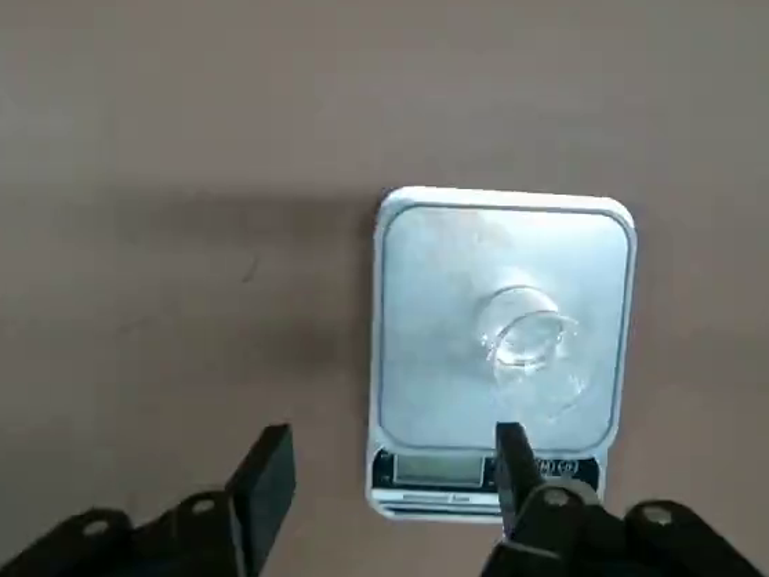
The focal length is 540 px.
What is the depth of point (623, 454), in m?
0.345
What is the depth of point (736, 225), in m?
0.326
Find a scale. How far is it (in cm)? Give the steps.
Pixel: (503, 287)
Edges: (371, 351), (622, 360)
Span in pixels = √((622 - 371)² + (360 - 351)²) = 251 px
Physical span ≈ 14.1 cm
Distance = focal length · physical span / span in pixels = 540 · 14.1 / 251 = 30.3 cm
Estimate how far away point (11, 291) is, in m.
0.319
